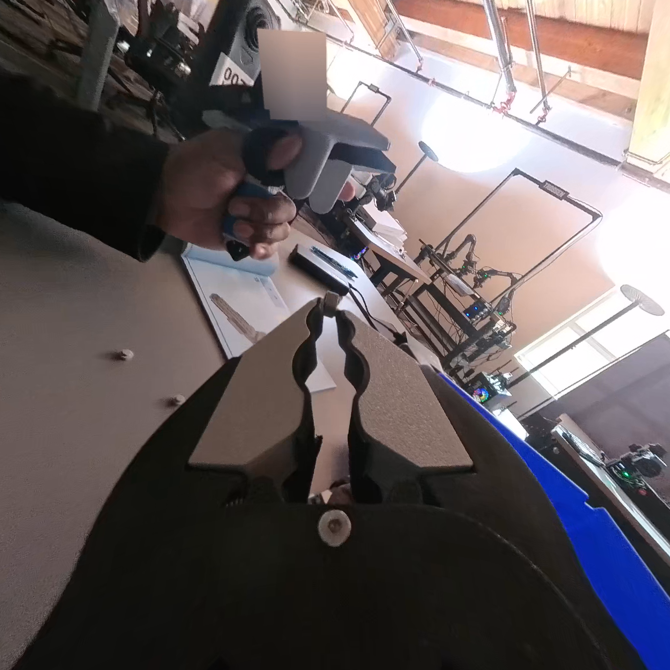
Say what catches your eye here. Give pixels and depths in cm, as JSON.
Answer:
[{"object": "instruction booklet", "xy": [232, 286], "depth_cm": 34.1}]

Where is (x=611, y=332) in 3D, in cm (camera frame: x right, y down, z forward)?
(288.1, -2.7, 292.5)

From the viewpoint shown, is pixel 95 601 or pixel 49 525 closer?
pixel 95 601

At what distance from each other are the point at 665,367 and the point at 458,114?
412.6 centimetres

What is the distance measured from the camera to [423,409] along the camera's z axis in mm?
79

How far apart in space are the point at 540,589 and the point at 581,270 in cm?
415.9

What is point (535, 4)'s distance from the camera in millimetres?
3090

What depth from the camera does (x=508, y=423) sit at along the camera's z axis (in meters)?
2.06

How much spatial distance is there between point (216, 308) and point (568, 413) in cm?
362.9

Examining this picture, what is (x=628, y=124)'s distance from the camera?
2940mm

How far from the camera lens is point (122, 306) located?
0.23m

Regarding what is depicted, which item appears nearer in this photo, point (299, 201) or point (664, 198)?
point (299, 201)

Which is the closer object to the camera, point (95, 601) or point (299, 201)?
point (95, 601)

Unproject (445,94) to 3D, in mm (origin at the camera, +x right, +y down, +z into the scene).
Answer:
(1713, -3739, 4374)

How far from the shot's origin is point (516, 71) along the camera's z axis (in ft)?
11.84

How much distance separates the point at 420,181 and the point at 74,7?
174.17 inches

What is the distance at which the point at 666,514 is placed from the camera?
157.1 centimetres

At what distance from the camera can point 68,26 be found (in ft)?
10.39
